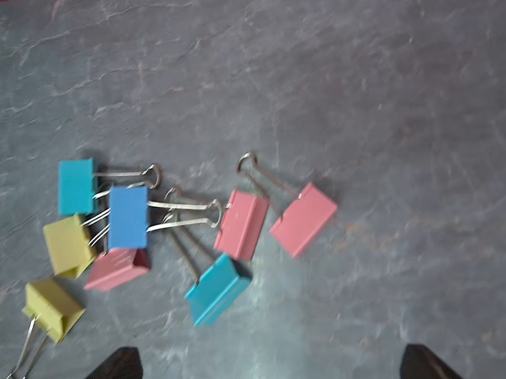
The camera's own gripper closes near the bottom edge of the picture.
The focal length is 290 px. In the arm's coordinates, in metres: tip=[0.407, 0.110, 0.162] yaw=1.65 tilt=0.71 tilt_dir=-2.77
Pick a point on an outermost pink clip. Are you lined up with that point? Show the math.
Outermost pink clip: pixel (303, 220)
Where the gripper would land, going straight down: (312, 306)
Gap right in the image ≈ -0.004 m
Gap up in the image ≈ 0.065 m
Image right, in the arm's axes = (cos(yaw), sin(yaw)) = (cos(1.65), sin(1.65)) = (-0.079, 0.997)
Image up, in the arm's axes = (-sin(yaw), cos(yaw)) = (-0.997, -0.079)
Move = gap right · image right + gap up · image up = -0.004 · (-0.079, 0.997) + 0.065 · (-0.997, -0.079) = (-0.064, -0.009) m
New position = tip + move = (0.407, 0.110) + (-0.064, -0.009) = (0.343, 0.101) m
Distance to move = √((-0.064)² + (-0.009)²) = 0.065 m
Lined up (within 0.02 m)? 0.065 ≥ 0.02, so no
